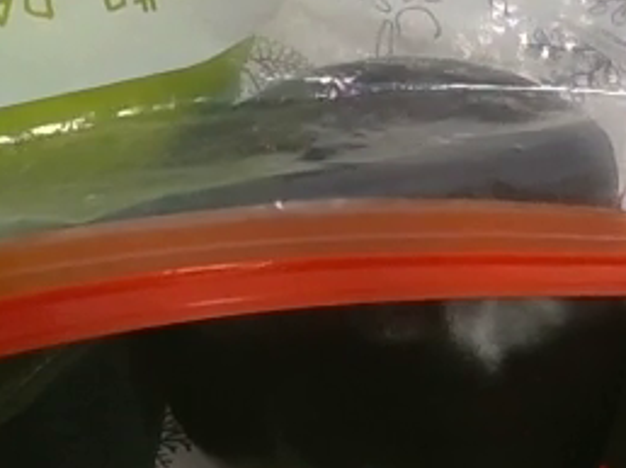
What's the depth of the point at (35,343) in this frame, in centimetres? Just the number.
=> 9.0
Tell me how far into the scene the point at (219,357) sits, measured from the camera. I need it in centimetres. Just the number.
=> 11.0
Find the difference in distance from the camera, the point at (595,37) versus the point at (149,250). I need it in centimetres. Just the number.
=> 7.8
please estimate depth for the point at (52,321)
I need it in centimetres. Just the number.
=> 8.9
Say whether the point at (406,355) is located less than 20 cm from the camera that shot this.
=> yes
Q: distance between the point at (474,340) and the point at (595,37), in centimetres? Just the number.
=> 8.6
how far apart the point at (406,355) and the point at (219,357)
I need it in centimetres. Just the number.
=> 2.2
